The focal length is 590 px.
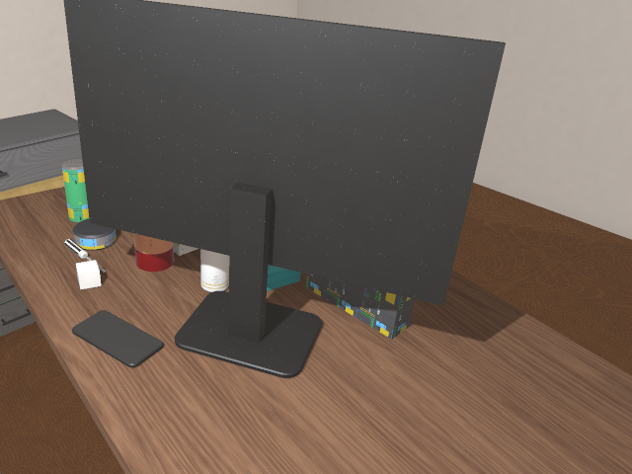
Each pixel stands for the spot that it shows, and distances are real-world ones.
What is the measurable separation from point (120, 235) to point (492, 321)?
77.4cm

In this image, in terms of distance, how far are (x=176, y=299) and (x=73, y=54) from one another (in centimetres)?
45.4

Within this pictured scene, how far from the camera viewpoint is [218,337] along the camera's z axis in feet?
3.210

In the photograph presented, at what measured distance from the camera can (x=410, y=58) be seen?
0.730m

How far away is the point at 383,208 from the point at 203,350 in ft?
1.219

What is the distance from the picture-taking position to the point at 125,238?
124.7cm

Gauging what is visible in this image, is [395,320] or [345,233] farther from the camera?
[395,320]

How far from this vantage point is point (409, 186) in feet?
2.642

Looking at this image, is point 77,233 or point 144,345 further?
point 77,233

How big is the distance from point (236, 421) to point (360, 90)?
48.7cm

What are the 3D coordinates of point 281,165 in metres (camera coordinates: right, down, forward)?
(-0.049, -0.102, 0.844)

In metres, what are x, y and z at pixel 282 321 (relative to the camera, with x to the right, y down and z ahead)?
(-0.058, 0.147, 1.031)

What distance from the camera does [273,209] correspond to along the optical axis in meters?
0.882

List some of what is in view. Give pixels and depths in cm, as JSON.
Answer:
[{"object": "screwdriver", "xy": [79, 251], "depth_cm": 115.8}, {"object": "block", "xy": [88, 275], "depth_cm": 106.5}, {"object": "monitor", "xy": [279, 154], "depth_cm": 83.7}]

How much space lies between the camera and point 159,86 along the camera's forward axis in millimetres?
840

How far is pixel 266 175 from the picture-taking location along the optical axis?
33.79 inches

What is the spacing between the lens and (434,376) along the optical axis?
3.149ft

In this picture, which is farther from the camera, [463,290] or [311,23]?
[463,290]
